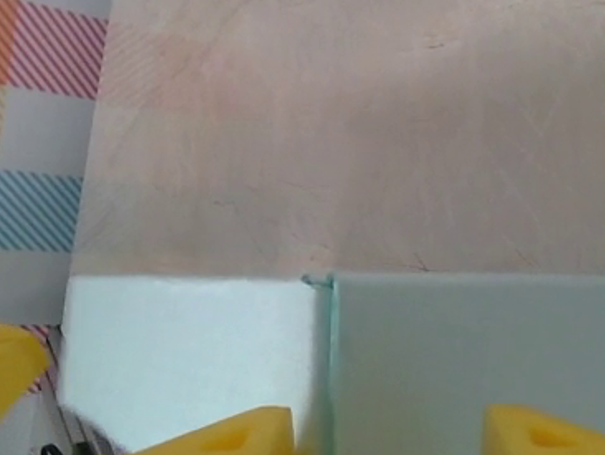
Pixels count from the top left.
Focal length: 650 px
Query: Quick check: how far is the surface at x=476, y=32 from the surface at x=128, y=174? Roughly is fine.
Result: 40 cm
Query: At what distance from the camera does the surface at x=476, y=32 appear? Roughly is fine.
Result: 21 cm
Query: From where this photo was taken, how far away is the surface at x=159, y=52? Roughly is fine.
Result: 51 cm
Query: How far is the surface at x=142, y=9 from me, looking through this camera? Roughly is fine.
Result: 55 cm
Query: How far are the surface at x=80, y=154 and the surface at x=462, y=40 from each other? Roughly is fine.
Result: 60 cm
Query: Estimate the camera's range to the surface at x=80, y=154. Roughly is fine.
Result: 74 cm
Query: What's the camera's distance to the surface at x=128, y=174? Roughly is fine.
Result: 55 cm
Query: Quick one: depth of the surface at x=584, y=249? Roughly is fine.
Result: 17 cm
